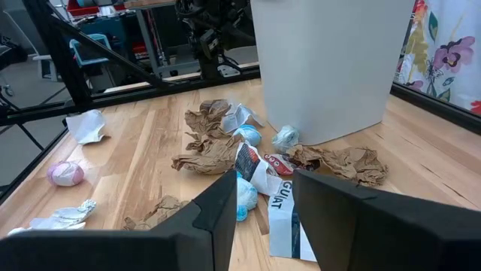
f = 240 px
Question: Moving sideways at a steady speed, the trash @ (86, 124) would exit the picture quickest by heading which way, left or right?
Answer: left

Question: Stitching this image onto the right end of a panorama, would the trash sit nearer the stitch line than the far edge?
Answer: yes

